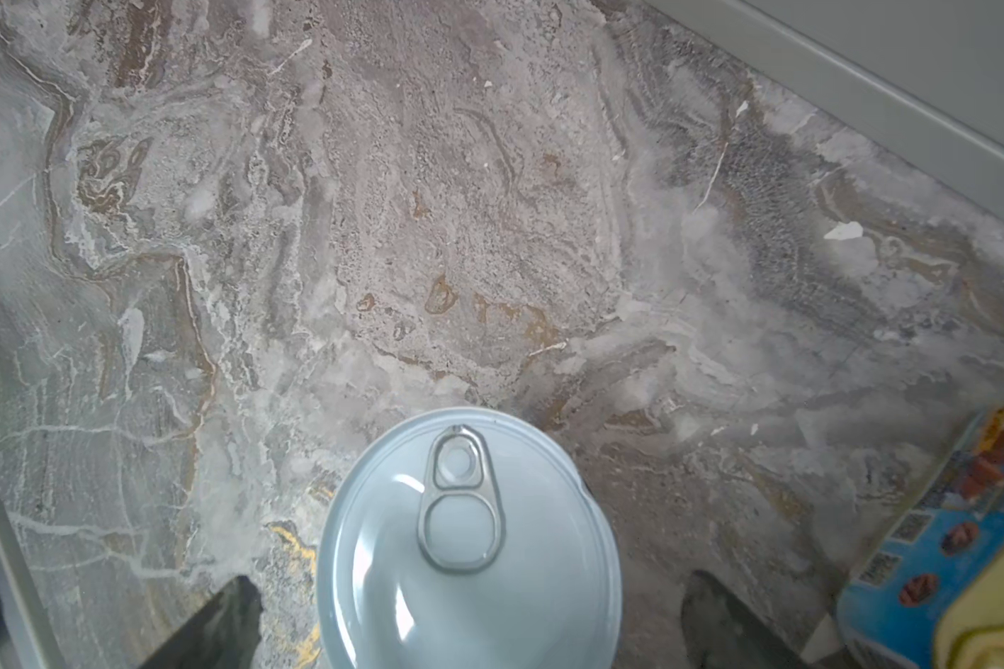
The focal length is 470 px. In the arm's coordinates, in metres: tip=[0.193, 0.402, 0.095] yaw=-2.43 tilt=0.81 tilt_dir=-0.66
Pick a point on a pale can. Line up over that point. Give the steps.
Pale can: pixel (467, 649)
Spot straight below the gripper: (479, 581)
Error right in the picture ≈ -0.003 m
Error up in the picture ≈ -0.013 m
Picture right, in the arm's axes = (cos(yaw), sin(yaw)) = (cos(-2.43), sin(-2.43)) = (-0.757, -0.653)
Picture up, in the arm's axes = (-sin(yaw), cos(yaw)) = (0.653, -0.757)
Move = error right × picture right + error up × picture up = -0.003 × (-0.757, -0.653) + (-0.013) × (0.653, -0.757) = (-0.006, 0.012) m
Goal = tip + move = (0.193, 0.402) + (-0.006, 0.012) = (0.187, 0.414) m
Distance to move = √((-0.006)² + 0.012²) = 0.013 m
Lined up already (within 0.02 m)? 0.013 < 0.02, so yes
